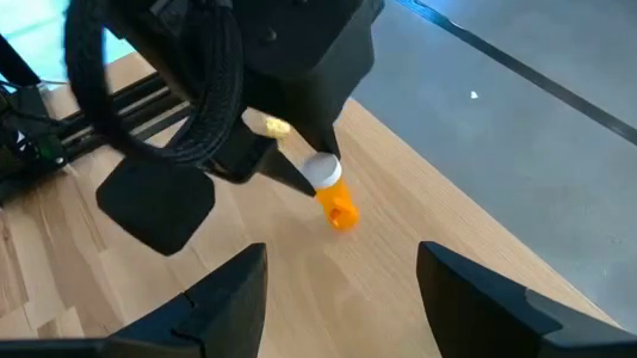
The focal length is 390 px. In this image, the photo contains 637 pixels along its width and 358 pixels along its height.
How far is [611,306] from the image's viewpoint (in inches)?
46.81

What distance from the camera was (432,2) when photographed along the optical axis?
6.886ft

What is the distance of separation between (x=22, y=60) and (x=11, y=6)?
1730 millimetres

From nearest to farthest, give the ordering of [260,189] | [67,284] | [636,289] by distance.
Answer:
1. [260,189]
2. [67,284]
3. [636,289]

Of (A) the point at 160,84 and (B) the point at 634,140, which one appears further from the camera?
(B) the point at 634,140

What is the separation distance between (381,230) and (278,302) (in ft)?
0.301

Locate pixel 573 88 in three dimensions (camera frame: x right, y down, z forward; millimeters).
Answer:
(1104, -390, 1689)

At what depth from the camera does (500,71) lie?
1.778 metres

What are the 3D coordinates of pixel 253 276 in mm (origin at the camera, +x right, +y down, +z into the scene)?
(-14, 21, 84)

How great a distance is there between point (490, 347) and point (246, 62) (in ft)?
0.413

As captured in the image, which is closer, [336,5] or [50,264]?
[336,5]

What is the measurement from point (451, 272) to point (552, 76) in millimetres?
1993

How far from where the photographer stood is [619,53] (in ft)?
5.847

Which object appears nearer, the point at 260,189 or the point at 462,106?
the point at 260,189

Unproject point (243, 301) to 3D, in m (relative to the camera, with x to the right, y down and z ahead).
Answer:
(-0.015, 0.025, 0.078)

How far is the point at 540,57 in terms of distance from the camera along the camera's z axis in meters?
1.806

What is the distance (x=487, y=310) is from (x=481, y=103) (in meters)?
1.780

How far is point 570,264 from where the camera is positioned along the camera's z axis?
1.270 m

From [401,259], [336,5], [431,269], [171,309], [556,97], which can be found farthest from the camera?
[556,97]

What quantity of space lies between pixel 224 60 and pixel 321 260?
17.2 centimetres

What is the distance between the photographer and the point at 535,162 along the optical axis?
1494 millimetres

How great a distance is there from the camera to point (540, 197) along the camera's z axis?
4.634 ft

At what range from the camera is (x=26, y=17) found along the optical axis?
2357 millimetres
